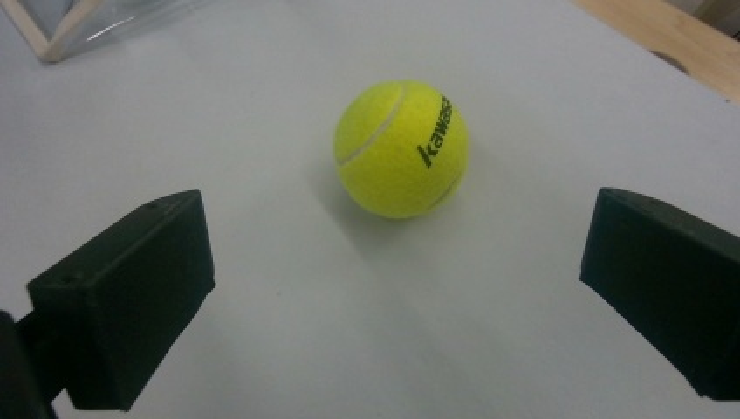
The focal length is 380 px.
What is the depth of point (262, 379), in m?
0.169
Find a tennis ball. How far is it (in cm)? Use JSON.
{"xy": [402, 131], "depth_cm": 15.9}
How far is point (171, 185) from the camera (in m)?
0.215
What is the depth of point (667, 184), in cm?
21.9
